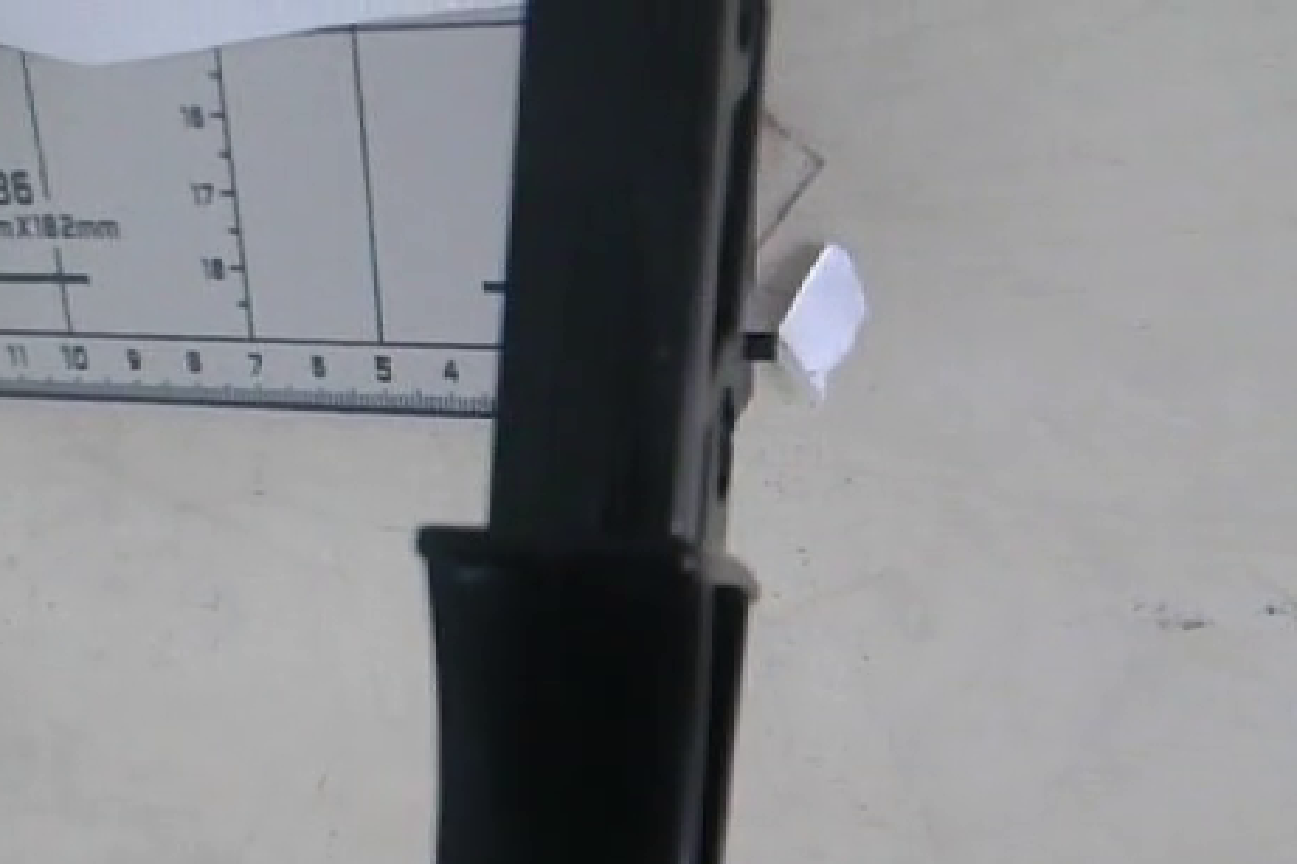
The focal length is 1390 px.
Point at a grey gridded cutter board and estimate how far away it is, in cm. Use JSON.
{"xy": [260, 223], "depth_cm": 19.6}
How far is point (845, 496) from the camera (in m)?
0.23
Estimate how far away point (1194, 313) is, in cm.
20.0
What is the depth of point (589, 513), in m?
0.09
